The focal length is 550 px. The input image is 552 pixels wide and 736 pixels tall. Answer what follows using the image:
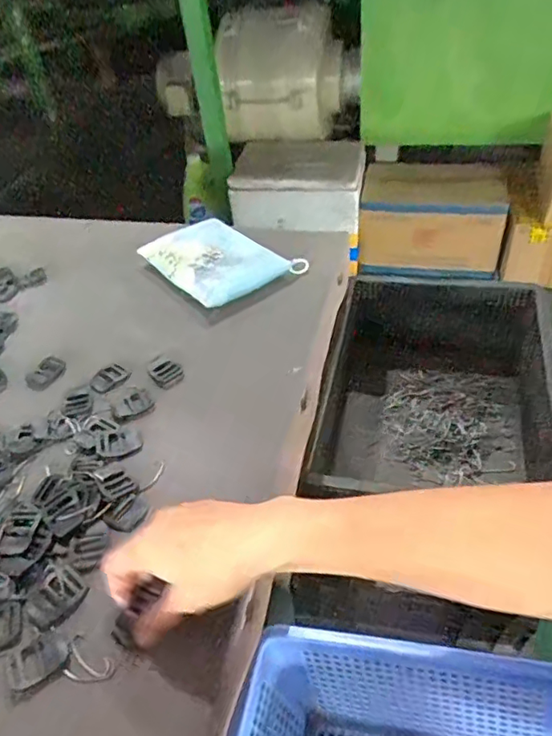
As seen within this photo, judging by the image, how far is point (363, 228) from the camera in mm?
1739

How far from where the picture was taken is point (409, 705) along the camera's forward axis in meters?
0.422

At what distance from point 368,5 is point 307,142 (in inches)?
27.83

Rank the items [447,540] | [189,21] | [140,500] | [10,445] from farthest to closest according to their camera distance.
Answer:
[189,21]
[10,445]
[140,500]
[447,540]

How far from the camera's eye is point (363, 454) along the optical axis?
0.663 m

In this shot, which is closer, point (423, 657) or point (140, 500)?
point (423, 657)

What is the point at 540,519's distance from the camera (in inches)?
12.30

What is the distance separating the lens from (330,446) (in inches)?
25.31

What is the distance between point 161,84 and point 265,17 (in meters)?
0.416

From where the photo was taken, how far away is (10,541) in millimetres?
416

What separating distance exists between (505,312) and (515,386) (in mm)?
99

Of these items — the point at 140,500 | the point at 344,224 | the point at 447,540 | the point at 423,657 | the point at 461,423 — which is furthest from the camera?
the point at 344,224

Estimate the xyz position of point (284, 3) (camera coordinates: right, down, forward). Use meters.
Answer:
(0.024, -1.034, 1.559)

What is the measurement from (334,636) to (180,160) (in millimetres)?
1863

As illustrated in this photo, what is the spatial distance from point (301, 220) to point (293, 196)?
81 millimetres

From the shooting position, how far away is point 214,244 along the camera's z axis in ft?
2.263

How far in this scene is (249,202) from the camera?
1637 millimetres

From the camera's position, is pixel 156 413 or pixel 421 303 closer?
pixel 156 413

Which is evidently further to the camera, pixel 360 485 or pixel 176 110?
pixel 176 110

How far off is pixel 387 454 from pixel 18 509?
40.8 centimetres

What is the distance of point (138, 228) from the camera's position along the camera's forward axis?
2.707ft

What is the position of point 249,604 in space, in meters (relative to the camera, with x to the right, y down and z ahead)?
(-0.019, 0.170, 0.395)

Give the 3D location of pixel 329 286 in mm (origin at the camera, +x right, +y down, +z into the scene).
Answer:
(66, -101, 680)
